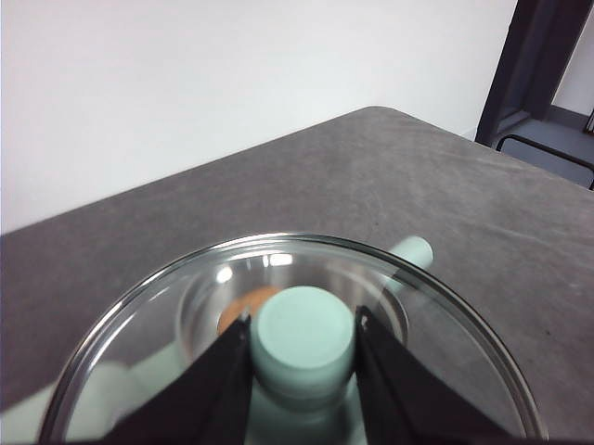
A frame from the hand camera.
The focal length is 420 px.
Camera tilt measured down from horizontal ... 38°
